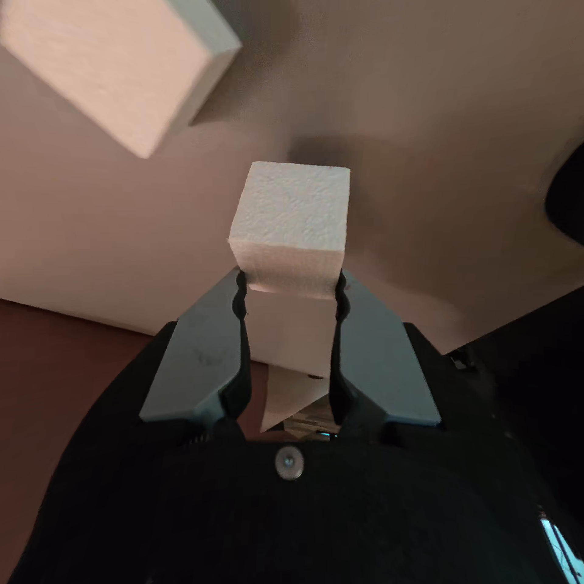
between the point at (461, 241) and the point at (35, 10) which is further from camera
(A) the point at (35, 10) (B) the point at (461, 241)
B
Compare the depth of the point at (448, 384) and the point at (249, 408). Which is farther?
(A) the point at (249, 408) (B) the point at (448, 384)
A
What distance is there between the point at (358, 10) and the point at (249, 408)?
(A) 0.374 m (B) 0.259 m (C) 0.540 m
A
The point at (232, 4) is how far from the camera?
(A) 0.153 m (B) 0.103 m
B
